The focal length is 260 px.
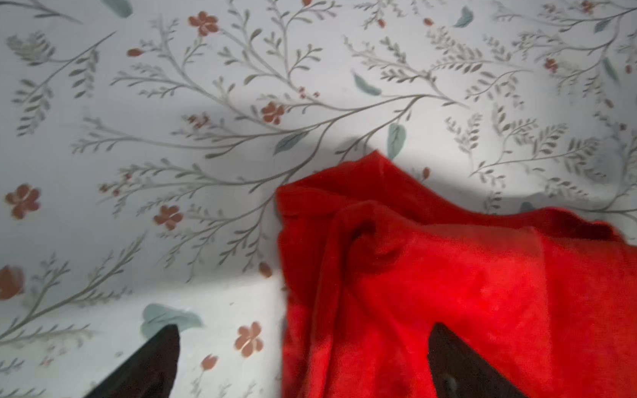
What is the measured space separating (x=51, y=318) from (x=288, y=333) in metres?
0.123

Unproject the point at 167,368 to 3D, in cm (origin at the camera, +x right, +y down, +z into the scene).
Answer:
(-5.2, 5.4, 8.6)

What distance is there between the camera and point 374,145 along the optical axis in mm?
187

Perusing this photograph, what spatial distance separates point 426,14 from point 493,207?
0.158 meters

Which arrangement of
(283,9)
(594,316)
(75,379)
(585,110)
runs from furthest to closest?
(585,110) > (283,9) > (594,316) > (75,379)

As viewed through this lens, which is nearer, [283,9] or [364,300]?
[364,300]

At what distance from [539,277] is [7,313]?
10.74 inches

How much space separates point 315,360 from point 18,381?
0.146 metres

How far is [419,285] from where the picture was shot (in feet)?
0.424

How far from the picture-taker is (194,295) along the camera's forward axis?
0.143 metres

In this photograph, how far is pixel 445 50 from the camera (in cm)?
21.8

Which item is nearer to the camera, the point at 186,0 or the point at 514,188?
the point at 186,0

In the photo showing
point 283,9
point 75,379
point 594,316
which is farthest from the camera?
point 283,9

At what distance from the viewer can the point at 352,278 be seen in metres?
0.134

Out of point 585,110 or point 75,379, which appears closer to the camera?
point 75,379

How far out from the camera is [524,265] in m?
0.136

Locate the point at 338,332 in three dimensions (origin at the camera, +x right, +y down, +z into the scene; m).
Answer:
(0.010, 0.064, 0.133)

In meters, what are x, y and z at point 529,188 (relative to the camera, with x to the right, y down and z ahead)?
(0.166, -0.008, 0.214)

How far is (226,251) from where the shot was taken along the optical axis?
150mm

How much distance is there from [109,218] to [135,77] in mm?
84

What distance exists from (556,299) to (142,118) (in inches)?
10.48

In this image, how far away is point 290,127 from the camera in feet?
0.568

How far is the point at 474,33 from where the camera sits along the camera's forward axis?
229 mm
